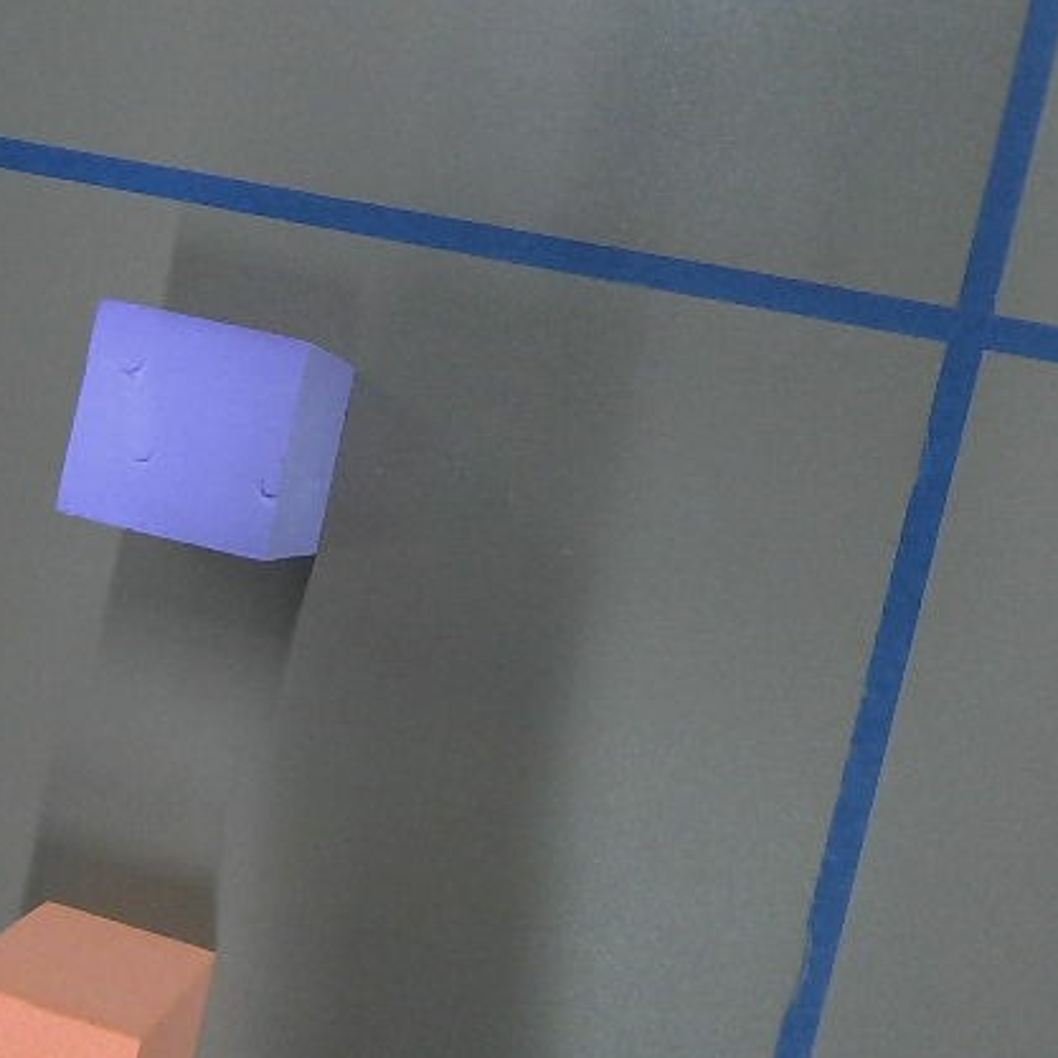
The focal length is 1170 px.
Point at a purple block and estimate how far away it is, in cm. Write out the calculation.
Position in the image: (206, 422)
Edges: (183, 540), (229, 324)
Apparent span = sqrt((229 - 183)^2 + (540 - 324)^2) = 221 px
Real span: about 5.9 cm
Distance = focal length * real span / apparent span = 1170 * 5.9 / 221 = 31.2 cm
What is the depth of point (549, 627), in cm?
36.1
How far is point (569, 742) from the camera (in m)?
0.360
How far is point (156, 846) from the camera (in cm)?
38.4
